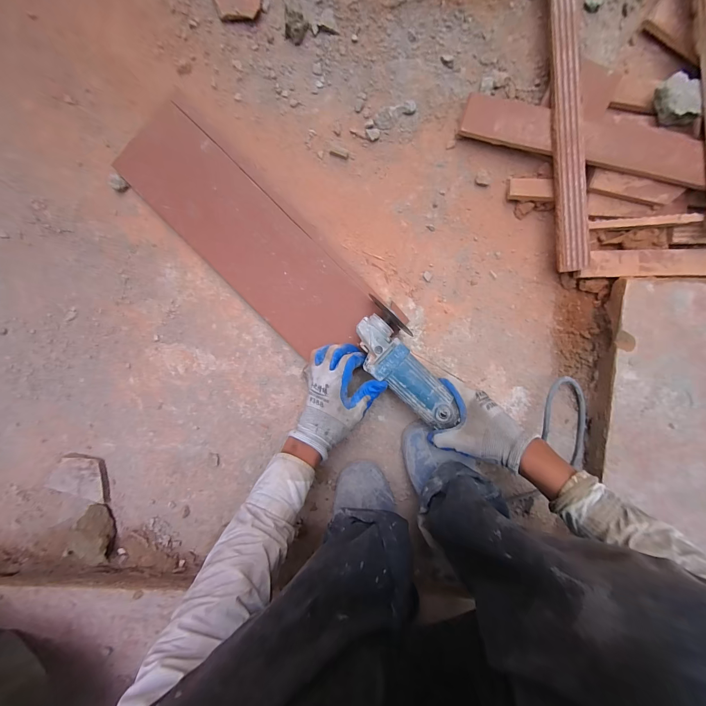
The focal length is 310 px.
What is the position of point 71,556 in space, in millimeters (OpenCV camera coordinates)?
(-495, 358, 546)

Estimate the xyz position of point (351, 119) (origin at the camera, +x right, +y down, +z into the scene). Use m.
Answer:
(-0.002, -0.357, 0.475)

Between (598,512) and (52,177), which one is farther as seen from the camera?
(52,177)

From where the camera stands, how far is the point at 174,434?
53.2 centimetres

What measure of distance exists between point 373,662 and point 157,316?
1.738ft

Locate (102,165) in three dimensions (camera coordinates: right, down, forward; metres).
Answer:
(-0.396, -0.297, 0.491)

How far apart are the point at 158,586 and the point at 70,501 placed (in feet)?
0.71

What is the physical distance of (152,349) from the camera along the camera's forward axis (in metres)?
0.52

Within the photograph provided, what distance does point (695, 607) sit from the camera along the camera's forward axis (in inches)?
4.76

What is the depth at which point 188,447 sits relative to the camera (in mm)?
532

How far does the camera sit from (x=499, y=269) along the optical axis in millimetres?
493

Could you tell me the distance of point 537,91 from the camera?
45.3 centimetres

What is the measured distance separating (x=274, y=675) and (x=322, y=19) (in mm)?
723

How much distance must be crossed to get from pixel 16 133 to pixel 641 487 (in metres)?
1.10

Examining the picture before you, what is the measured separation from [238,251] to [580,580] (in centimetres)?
52.1

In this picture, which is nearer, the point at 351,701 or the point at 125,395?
the point at 351,701

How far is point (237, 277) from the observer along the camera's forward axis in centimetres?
49.3

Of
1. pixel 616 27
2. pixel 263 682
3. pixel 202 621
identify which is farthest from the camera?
pixel 616 27

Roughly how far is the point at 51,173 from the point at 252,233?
0.33 meters

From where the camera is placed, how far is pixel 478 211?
1.592ft

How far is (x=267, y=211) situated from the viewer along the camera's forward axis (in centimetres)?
47.8

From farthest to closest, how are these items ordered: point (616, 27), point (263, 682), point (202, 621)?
point (616, 27) → point (202, 621) → point (263, 682)

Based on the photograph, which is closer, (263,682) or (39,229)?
(263,682)
